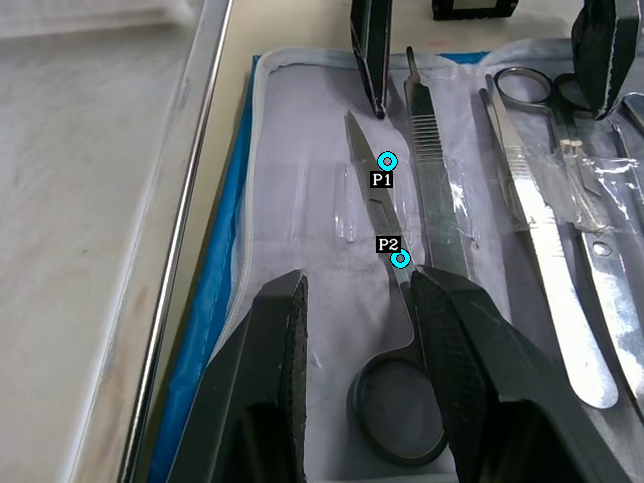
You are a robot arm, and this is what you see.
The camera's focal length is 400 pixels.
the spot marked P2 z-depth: 4.3 inches
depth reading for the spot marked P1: 5.0 inches
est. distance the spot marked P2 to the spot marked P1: 1.4 inches
